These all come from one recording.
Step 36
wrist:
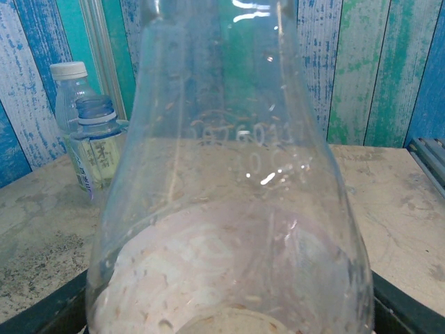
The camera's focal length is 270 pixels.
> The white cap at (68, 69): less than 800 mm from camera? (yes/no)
Yes
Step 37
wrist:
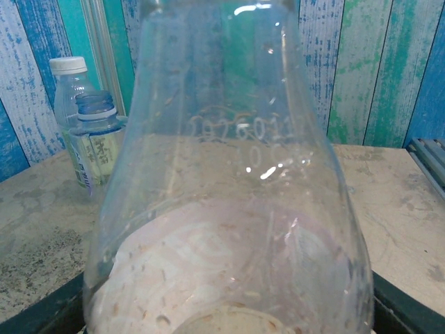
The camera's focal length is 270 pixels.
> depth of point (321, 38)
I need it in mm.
Around 539 mm
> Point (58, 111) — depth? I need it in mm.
Around 353 mm
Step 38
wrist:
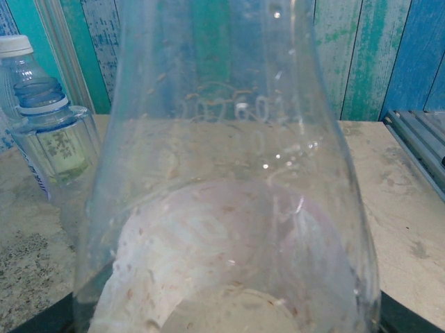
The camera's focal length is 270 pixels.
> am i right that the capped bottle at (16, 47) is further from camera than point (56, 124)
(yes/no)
Yes
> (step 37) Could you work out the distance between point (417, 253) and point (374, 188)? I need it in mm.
Around 134 mm
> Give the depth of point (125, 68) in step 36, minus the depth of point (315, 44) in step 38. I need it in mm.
166 mm
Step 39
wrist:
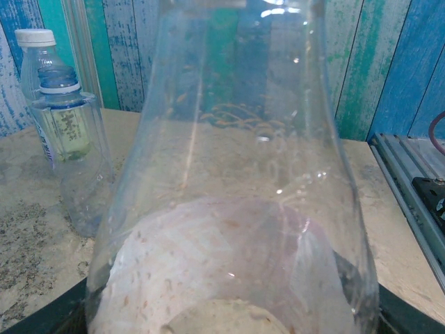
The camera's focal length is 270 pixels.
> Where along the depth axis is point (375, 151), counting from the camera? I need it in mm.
Around 545 mm
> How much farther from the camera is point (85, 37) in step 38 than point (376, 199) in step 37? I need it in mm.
227 mm
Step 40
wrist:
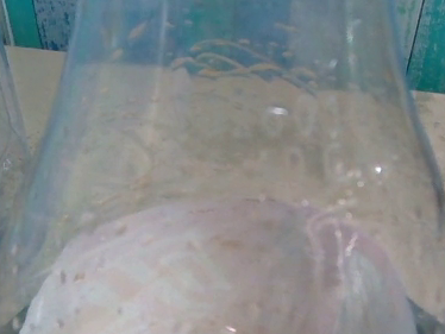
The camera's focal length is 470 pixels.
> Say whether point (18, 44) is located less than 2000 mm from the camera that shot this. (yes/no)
Yes
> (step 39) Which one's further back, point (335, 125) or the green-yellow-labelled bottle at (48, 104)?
Point (335, 125)
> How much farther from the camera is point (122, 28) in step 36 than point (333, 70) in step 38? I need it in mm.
100 mm
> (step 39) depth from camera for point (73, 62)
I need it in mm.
Around 679 mm
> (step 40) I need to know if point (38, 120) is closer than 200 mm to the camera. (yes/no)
No
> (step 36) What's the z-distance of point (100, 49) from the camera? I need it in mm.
Around 671 mm
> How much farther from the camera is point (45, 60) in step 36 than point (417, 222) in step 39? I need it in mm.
198 mm
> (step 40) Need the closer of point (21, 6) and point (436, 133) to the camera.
Point (436, 133)
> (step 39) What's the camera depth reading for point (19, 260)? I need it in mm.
Around 278 mm
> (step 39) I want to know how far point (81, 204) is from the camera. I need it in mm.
Around 282 mm
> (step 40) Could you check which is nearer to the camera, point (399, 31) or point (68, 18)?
Point (399, 31)
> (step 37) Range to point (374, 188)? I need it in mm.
Around 415 mm
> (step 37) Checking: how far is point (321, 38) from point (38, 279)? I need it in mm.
Around 600 mm
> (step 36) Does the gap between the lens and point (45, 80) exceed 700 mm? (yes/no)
No
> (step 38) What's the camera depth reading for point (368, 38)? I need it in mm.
Around 512 mm
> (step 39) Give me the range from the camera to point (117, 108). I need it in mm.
Around 764 mm
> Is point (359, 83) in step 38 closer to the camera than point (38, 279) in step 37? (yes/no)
No
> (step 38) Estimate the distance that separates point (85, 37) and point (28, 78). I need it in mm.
Around 390 mm
